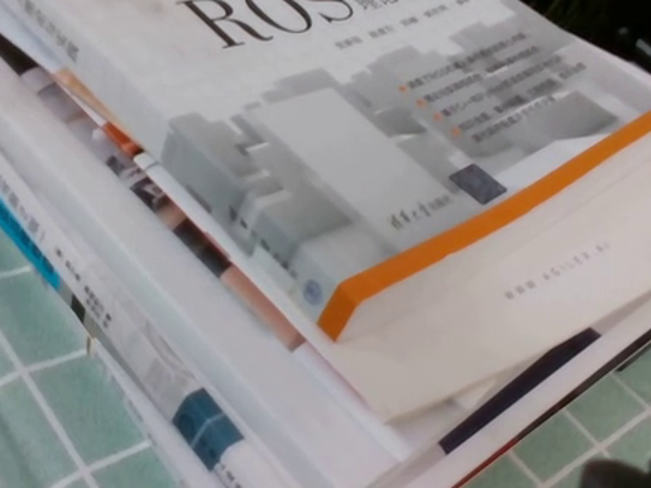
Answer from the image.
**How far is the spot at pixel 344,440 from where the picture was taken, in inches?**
Around 9.7 in

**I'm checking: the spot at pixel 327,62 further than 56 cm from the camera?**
No

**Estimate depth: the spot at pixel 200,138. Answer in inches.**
Around 10.5 in

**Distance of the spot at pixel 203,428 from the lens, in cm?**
Around 26.0 cm

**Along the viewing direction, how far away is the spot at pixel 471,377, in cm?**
Around 25.8 cm

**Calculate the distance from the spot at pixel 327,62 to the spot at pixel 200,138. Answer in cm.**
Around 7.0 cm

